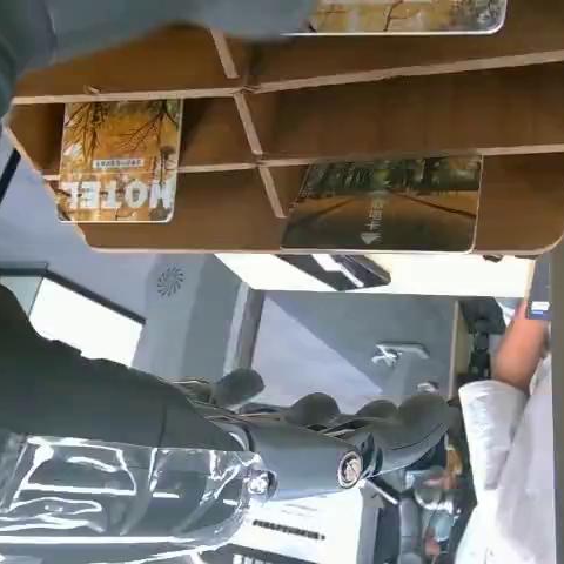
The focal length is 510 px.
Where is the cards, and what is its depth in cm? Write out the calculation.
Pixel: (381, 202)
Edges: (293, 202), (479, 204)
Size in the image = sqrt((479 - 293)^2 + (204 - 202)^2) = 186 px
Actual size ≈ 5.3 cm
Depth = focal length * actual size / size in the image = 510 * 5.3 / 186 = 14.5 cm
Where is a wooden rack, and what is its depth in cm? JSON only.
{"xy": [532, 140], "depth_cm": 13.9}
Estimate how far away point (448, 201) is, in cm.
13.7
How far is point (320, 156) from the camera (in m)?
0.158
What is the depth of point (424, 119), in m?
0.154
